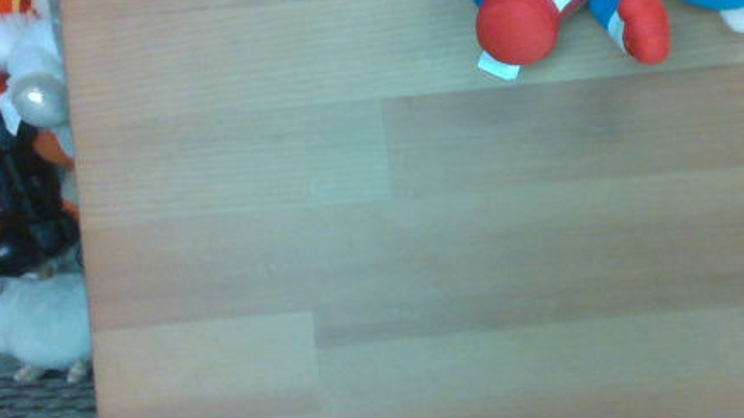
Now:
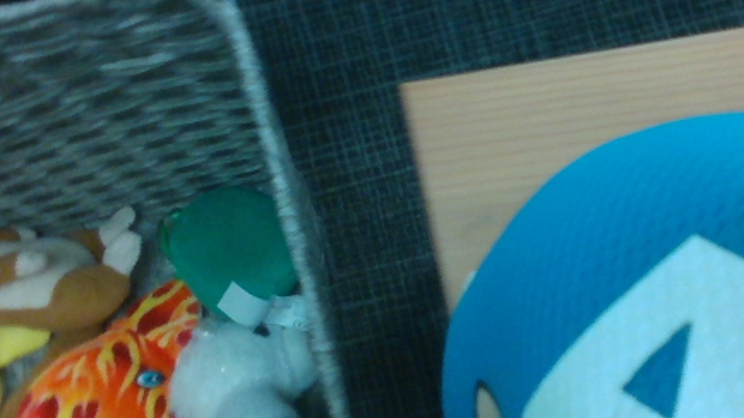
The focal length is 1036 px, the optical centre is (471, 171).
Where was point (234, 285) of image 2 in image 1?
out of view
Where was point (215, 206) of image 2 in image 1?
out of view
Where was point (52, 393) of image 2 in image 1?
out of view
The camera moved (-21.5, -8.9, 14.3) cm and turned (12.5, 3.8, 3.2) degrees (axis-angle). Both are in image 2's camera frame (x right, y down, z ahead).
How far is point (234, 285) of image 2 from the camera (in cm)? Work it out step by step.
Same point in image 1: out of view, so can't triangulate
Estimated depth ≈ 70.6 cm
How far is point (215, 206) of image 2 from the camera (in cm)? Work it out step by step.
Same point in image 1: out of view, so can't triangulate
Estimated depth ≈ 72.7 cm
